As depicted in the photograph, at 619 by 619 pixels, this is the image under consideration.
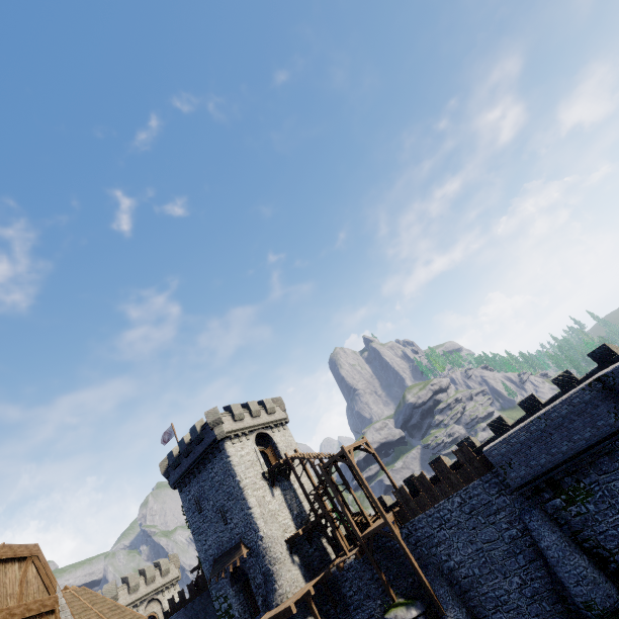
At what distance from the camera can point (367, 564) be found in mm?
25312

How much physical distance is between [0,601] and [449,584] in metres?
25.2

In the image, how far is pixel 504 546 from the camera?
21.1m

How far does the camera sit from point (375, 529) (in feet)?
81.6

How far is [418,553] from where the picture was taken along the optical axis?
78.9 feet

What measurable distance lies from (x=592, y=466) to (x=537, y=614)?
965 centimetres

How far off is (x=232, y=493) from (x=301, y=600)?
33.8 ft

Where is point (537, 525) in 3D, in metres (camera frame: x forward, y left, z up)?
(19.73, -13.64, -13.04)

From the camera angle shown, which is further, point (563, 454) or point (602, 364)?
point (602, 364)

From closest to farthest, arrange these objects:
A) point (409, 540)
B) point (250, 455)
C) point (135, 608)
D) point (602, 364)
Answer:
point (602, 364) → point (409, 540) → point (250, 455) → point (135, 608)

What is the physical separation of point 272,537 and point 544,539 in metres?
20.2

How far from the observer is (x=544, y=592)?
64.7ft

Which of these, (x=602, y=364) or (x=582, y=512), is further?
(x=602, y=364)

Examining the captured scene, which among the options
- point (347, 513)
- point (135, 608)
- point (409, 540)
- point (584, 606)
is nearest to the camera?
point (584, 606)

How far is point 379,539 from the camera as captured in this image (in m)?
25.8

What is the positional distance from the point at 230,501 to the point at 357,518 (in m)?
12.2

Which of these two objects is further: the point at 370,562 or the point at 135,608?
the point at 135,608

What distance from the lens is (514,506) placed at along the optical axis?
2104 centimetres

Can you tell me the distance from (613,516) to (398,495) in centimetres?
1261

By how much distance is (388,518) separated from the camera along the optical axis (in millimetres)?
24591

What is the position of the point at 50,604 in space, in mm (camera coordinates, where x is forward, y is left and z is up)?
(10426, 8405, -9553)

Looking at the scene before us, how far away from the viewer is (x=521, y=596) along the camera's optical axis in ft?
66.7

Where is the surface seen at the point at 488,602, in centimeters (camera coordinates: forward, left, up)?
(2128, -1150, -1905)
